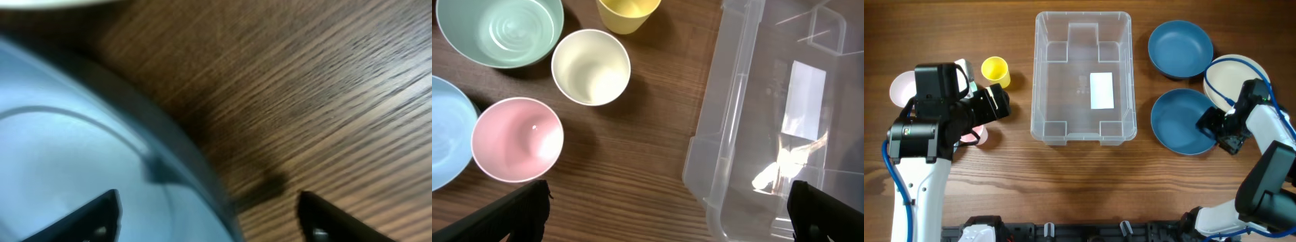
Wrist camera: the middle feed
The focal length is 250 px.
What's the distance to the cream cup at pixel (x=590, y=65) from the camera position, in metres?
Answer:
around 0.326 m
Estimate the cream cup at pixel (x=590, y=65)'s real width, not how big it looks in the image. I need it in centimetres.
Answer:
around 7.8 cm
